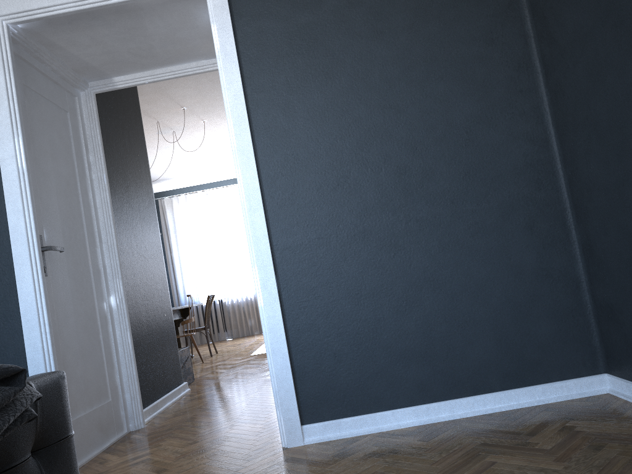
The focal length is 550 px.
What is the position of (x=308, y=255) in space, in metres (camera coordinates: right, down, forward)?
(-0.03, 0.04, 2.49)

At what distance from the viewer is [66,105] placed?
10.9 ft

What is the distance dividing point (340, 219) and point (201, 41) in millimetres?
1551

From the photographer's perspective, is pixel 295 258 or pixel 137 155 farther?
pixel 137 155

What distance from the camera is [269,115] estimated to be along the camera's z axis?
2.54 m

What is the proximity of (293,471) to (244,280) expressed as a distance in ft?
26.3

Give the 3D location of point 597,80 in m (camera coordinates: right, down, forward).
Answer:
(1.06, -0.62, 2.05)

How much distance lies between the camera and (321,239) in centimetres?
249

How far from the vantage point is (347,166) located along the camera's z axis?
2.51m

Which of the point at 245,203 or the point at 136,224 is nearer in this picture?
the point at 245,203

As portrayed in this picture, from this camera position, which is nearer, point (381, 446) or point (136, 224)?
point (381, 446)

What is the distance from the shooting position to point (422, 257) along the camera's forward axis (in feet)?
8.11

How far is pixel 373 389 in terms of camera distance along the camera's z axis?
2440 millimetres

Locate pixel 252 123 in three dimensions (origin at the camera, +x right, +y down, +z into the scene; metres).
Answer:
(-0.30, -0.57, 2.54)

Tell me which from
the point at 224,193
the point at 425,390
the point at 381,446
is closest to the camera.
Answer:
the point at 381,446

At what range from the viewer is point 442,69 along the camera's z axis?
8.29 ft

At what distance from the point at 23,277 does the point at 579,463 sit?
2.36 m

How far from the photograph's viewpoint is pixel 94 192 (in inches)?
136

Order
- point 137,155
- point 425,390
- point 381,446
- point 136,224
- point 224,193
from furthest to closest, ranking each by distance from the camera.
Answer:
1. point 224,193
2. point 137,155
3. point 136,224
4. point 425,390
5. point 381,446

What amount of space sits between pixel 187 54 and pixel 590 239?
252 cm

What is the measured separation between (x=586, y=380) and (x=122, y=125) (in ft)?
11.7

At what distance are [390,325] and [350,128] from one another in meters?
0.92

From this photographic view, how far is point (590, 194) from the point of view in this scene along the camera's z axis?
2.26m
